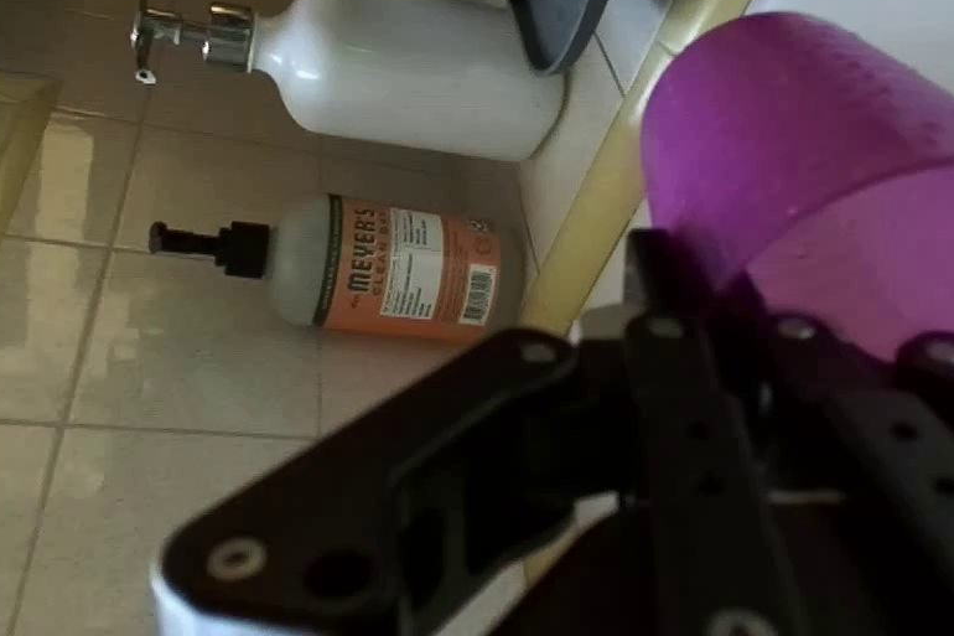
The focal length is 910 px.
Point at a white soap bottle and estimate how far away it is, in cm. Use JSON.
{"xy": [420, 70], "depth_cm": 43.7}
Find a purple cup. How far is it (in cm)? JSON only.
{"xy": [810, 114], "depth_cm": 14.5}
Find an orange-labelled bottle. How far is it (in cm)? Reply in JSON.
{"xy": [400, 270], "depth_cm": 45.4}
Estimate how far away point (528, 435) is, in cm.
11.6
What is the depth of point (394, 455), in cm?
9.9
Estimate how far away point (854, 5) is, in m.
0.35
